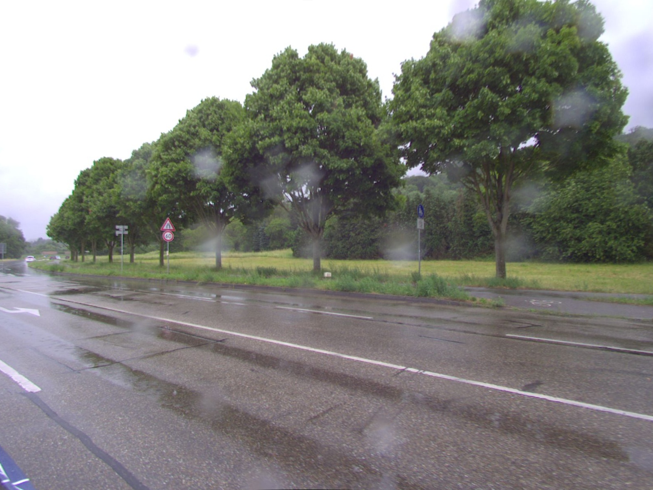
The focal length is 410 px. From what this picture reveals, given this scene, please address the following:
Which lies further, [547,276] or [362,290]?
[547,276]

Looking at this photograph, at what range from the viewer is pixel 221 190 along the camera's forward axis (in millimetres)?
24905

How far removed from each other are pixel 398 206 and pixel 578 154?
816 centimetres

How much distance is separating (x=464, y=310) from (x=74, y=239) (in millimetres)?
75065

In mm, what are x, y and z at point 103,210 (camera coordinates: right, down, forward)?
(-21833, -3254, 38912)

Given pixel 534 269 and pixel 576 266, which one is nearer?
pixel 534 269

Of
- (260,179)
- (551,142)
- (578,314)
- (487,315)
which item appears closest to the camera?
(578,314)

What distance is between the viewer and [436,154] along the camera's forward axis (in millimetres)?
14088

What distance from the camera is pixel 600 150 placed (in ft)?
47.4

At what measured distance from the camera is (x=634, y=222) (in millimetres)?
36439

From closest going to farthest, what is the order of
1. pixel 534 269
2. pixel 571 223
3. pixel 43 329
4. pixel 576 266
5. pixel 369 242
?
1. pixel 43 329
2. pixel 534 269
3. pixel 576 266
4. pixel 571 223
5. pixel 369 242

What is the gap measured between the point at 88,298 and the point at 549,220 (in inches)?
1524

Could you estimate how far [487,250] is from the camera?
4488 centimetres

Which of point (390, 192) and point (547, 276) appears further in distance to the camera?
point (547, 276)

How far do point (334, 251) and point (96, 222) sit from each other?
31.1 meters

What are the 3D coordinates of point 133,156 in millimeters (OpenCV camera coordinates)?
(-15881, -7083, 32848)

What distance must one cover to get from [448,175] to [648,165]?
103ft

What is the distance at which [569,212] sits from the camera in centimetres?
3854

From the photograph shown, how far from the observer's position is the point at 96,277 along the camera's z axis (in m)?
27.5

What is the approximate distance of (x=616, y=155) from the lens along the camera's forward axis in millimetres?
14563

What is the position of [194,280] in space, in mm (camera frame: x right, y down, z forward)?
(-6566, 1705, 19911)

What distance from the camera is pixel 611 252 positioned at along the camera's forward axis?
122ft

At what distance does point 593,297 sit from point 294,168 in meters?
13.0
